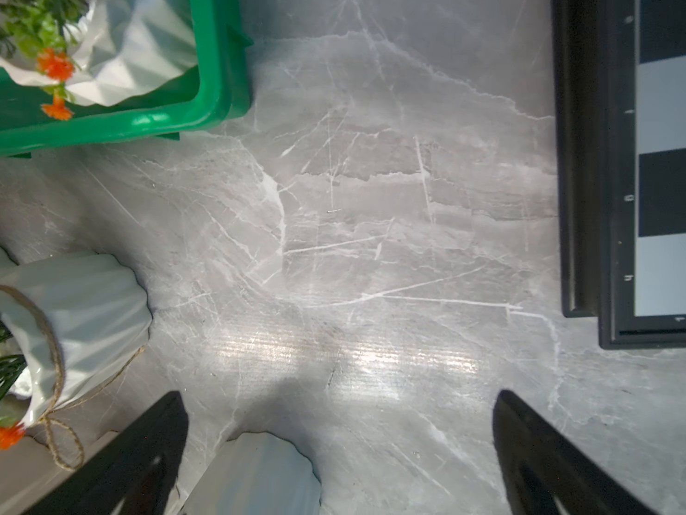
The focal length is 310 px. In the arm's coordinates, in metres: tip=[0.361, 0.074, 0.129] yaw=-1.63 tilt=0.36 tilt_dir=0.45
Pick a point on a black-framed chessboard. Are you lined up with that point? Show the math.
Black-framed chessboard: at (673, 33)
Where the gripper would land: (373, 285)
Gap right in the image ≈ 0.126 m
Gap up in the image ≈ 0.124 m
Image right, in the arm's axes = (cos(yaw), sin(yaw)) = (cos(-1.63), sin(-1.63)) = (-0.059, -0.998)
Image up, in the arm's axes = (-sin(yaw), cos(yaw)) = (0.998, -0.059)
Move = gap right * image right + gap up * image up = 0.126 * (-0.059, -0.998) + 0.124 * (0.998, -0.059) = (0.116, -0.133) m
Goal = tip + move = (0.361, 0.074) + (0.116, -0.133) = (0.477, -0.059) m
Length of the move = sqrt(0.116^2 + (-0.133)^2) = 0.176 m
Lined up (within 0.02 m)? 0.176 >= 0.02, so no
